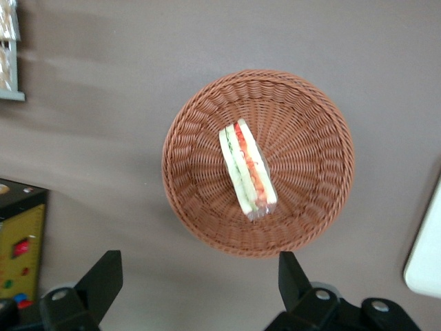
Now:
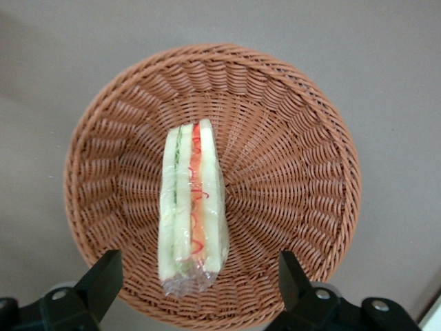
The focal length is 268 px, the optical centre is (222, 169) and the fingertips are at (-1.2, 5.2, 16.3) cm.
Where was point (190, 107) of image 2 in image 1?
[227, 114]
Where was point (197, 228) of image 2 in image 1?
[257, 182]
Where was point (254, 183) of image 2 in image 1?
[281, 152]
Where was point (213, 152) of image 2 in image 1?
[252, 137]
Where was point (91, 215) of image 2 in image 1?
[183, 198]
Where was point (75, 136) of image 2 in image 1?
[165, 150]
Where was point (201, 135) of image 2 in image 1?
[241, 129]
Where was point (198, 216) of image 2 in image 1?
[255, 175]
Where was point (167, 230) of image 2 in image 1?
[239, 188]
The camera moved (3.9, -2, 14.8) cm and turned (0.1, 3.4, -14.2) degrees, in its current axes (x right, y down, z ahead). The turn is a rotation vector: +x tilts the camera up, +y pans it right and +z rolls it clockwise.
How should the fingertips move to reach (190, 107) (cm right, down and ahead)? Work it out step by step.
Same point in image 1: (227, 114)
Lens distortion: small
Without the rotation = (227, 114) rotated by (-0.1, -3.4, 14.2) degrees = (225, 115)
Shift in x = 225 − 190 = 35 px
Pixels from centre = 225 − 222 = 3 px
Depth = (focal length × move right − pixels from centre × move ahead) / shift = (268 × 3.9 − 3 × 14.8) / 35 = (1045.2 − 44.4) / 35 = 1000.8 / 35 = 28.6 cm
Right of the camera = (x − centre x) × depth / focal length = (190 − 222) × 28.6 / 268 = -3.4 cm
Down from the camera = (y − centre y) × depth / focal length = (107 − 169) × 28.6 / 268 = -6.6 cm
From the fingertips = (right, down, depth) − fingertips = (-3.4, -6.6, 28.6) − (-1.2, 5.2, 16.3) = (-2.2, -11.8, 12.3) cm
Is that point where the fingertips would close? no
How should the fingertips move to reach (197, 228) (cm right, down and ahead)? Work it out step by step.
Same point in image 1: (257, 182)
Lens distortion: small
Without the rotation = (257, 182) rotated by (-0.1, -3.4, 14.2) degrees = (237, 189)
Shift in x = 237 − 197 = 40 px
Pixels from centre = 237 − 222 = 15 px
Depth = (focal length × move right − pixels from centre × move ahead) / shift = (268 × 3.9 − 15 × 14.8) / 40 = (1045.2 − 222) / 40 = 823.2 / 40 = 20.6 cm
Right of the camera = (x − centre x) × depth / focal length = (197 − 222) × 20.6 / 268 = -1.9 cm
Down from the camera = (y − centre y) × depth / focal length = (228 − 169) × 20.6 / 268 = 4.5 cm
From the fingertips = (right, down, depth) − fingertips = (-1.9, 4.5, 20.6) − (-1.2, 5.2, 16.3) = (-0.7, -0.7, 4.3) cm
Is that point where the fingertips would close? no
